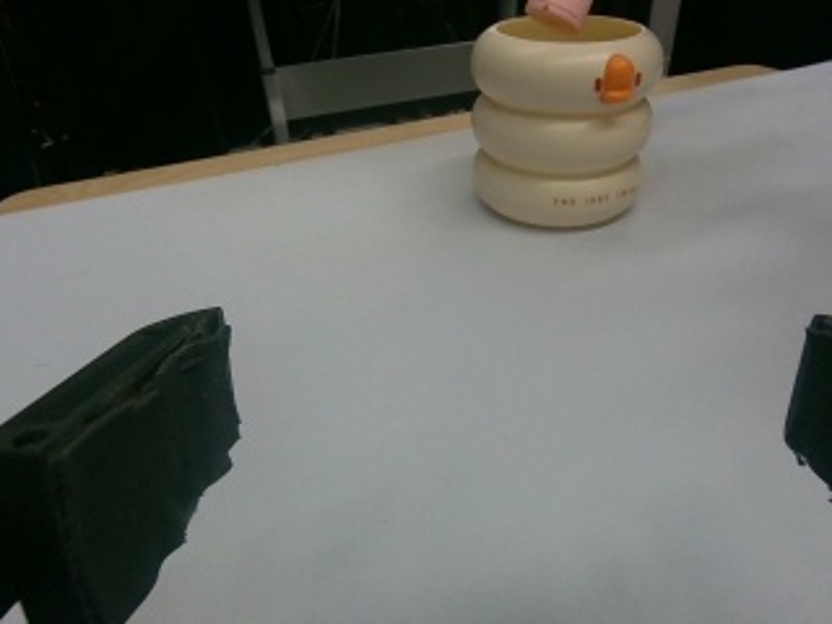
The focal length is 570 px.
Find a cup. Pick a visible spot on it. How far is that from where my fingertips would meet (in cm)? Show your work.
Where the fingertips would meet: pixel (505, 350), depth ≈ 11.4 cm
Cup: pixel (568, 123), depth ≈ 28.7 cm
Ahead = object depth - fingertip depth = 28.7 - 11.4 = 17.3 cm
Right of the fingertips ≈ 4.7 cm
Down from the fingertips ≈ -10.4 cm
Distance = √(ahead² + right² + down²) = √(17.3² + 4.7² + (-10.4)²) = 20.7 cm
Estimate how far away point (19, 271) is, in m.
0.304
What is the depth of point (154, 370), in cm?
7.0
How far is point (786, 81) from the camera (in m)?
0.548
